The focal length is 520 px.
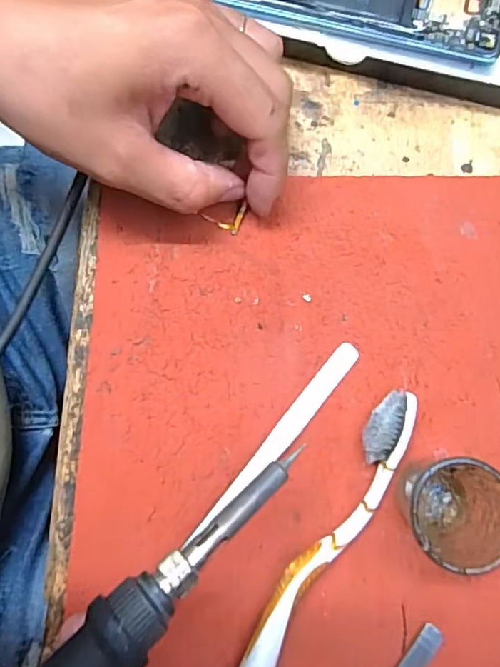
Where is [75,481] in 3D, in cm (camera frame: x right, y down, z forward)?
(-7.6, 6.4, 24.1)

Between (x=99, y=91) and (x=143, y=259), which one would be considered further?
(x=143, y=259)

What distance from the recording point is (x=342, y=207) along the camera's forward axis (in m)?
0.244

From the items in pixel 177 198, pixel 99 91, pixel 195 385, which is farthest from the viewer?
pixel 195 385

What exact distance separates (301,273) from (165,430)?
0.094 m

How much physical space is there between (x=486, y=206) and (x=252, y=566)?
0.193m

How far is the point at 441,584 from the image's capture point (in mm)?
220

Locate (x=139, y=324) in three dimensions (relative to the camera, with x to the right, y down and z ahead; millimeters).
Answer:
(-51, -6, 244)

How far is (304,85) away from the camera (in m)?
0.258

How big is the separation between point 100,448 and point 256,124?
15.5 centimetres

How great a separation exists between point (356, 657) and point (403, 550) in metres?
0.044

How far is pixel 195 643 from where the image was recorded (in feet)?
0.734

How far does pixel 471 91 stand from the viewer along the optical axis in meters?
0.243

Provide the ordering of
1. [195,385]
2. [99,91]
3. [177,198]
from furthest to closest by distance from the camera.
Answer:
[195,385], [177,198], [99,91]

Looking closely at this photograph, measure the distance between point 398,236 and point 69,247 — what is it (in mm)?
241

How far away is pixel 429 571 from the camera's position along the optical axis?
0.724 feet

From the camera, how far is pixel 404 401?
0.219 m

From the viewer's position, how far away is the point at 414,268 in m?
0.238

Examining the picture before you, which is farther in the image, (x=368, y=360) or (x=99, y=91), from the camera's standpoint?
(x=368, y=360)

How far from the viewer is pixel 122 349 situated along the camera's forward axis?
0.243 m

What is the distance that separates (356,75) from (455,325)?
138mm

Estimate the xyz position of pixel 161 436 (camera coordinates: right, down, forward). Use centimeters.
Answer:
(-3.9, 4.4, 23.7)

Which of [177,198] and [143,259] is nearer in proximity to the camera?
[177,198]
